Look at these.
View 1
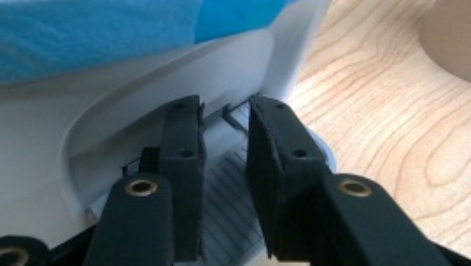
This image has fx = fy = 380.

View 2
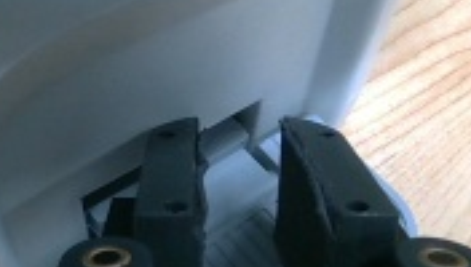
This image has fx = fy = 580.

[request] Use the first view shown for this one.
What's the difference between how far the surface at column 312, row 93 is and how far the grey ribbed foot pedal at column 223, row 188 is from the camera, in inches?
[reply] 2.3 inches.
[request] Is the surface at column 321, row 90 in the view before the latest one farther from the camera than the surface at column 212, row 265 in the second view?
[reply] Yep.
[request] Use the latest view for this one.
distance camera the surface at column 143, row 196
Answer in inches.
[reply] 3.0 inches.
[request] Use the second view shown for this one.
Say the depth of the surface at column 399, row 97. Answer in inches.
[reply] 6.5 inches.
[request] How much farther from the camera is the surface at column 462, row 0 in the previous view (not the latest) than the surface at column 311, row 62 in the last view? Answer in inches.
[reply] 2.9 inches.
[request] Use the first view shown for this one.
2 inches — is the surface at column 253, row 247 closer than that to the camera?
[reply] Nope.
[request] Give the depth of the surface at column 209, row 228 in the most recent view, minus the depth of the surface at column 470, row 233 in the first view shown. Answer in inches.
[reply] -1.7 inches.
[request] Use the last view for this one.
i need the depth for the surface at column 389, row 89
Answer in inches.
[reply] 6.6 inches.
